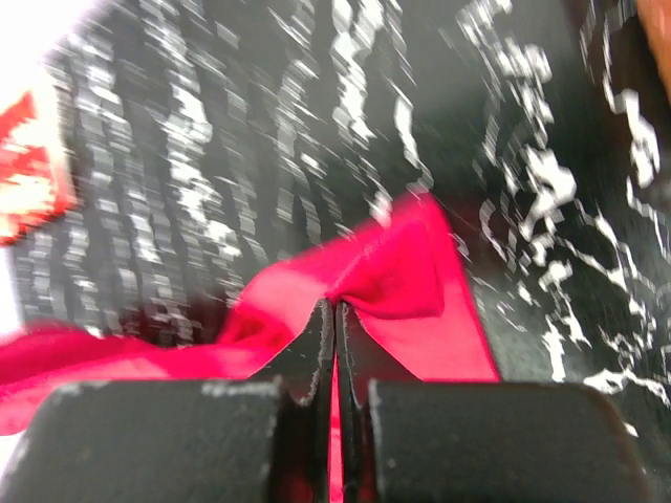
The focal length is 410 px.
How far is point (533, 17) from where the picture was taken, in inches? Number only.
10.7

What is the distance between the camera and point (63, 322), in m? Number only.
0.637

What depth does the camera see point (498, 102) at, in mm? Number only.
287

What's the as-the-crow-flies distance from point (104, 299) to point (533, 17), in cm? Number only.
59.0

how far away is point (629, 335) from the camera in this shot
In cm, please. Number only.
25.9

